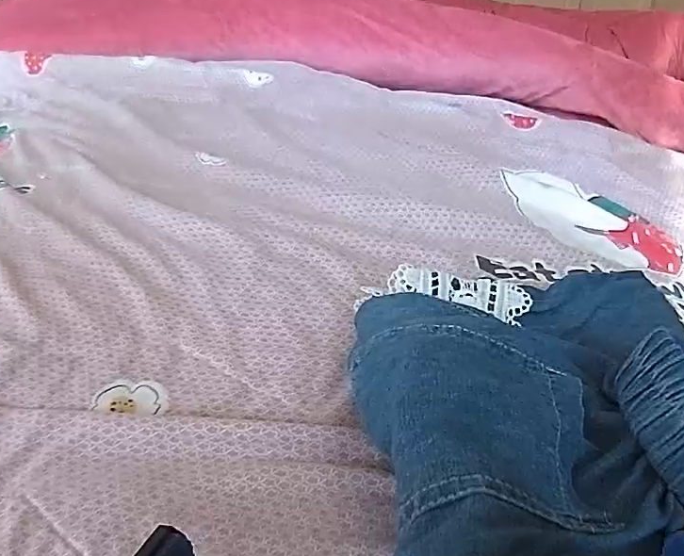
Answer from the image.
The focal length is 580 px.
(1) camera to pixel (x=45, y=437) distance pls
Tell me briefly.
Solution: Close to 21.1 centimetres.
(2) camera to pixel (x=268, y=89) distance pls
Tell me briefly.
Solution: Close to 59.7 centimetres.
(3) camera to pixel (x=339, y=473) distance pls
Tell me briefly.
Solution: Close to 21.0 centimetres.
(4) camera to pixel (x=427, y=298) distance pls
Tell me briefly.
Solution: Close to 25.6 centimetres.
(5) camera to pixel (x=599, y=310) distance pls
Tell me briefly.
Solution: Close to 27.2 centimetres.
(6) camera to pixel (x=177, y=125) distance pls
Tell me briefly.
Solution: Close to 49.9 centimetres.
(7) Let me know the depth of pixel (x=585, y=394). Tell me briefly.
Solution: Maybe 20.5 centimetres.
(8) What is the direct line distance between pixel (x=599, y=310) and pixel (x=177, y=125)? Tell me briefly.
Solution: Around 39.0 centimetres.
